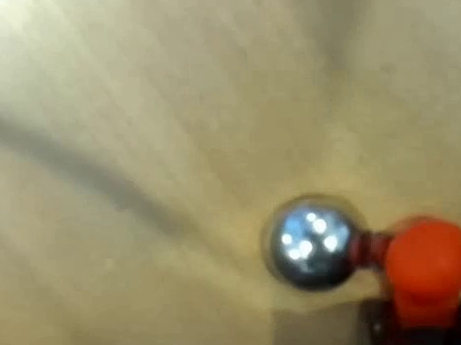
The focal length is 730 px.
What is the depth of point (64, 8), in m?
0.139
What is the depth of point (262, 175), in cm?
15.5
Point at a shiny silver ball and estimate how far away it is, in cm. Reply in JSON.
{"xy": [312, 226], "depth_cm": 15.7}
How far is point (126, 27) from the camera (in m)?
0.141
